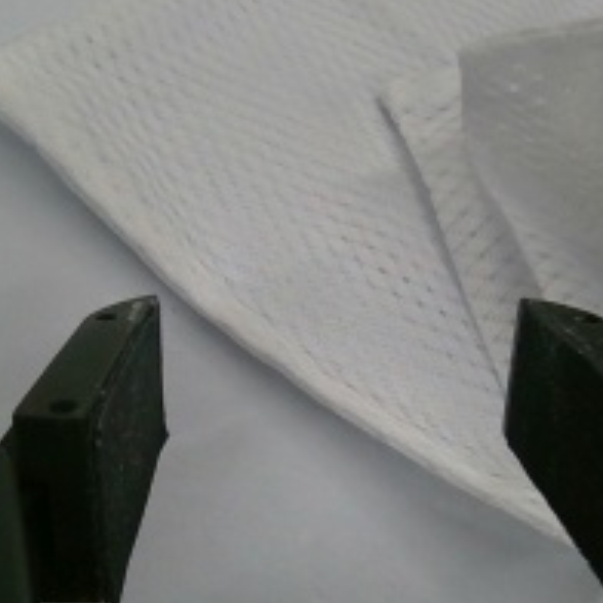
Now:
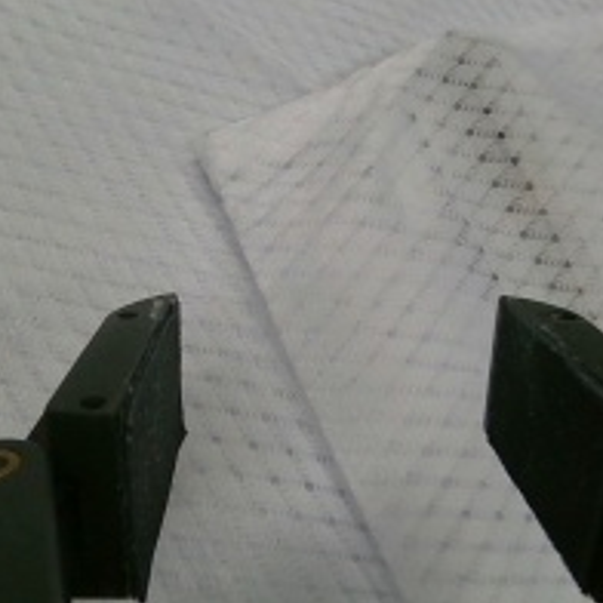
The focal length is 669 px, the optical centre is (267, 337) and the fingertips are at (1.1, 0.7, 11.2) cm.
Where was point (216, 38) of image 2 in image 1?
[386, 17]
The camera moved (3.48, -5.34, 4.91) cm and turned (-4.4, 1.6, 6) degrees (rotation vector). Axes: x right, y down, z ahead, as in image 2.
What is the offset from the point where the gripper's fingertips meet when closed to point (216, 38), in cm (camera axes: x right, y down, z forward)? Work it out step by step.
Same point in image 1: (386, 17)
Lens distortion: small
Without the rotation = (386, 17) rotated by (4.4, -1.6, -6) degrees = (333, -57)
Parallax in x = 333 - 216 = 117 px
Pixels from centre = 333 - 267 = 66 px
Depth = (focal length * move right - pixels from centre * move ahead) / parallax = (669 * 3.48 - 66 * 4.91) / 117 = (2328.12 - 324.06) / 117 = 2004.06 / 117 = 17.1 cm
Right of the camera = (x - centre x) * depth / focal length = (216 - 267) * 17.1 / 669 = -1.3 cm
Down from the camera = (y - centre y) * depth / focal length = (38 - 337) * 17.1 / 669 = -7.6 cm
Offset = (right, down, depth) - fingertips = (-1.3, -7.6, 17.1) - (1.1, 0.7, 11.2) = (-2.4, -8.3, 5.9) cm
Between the fingers? no
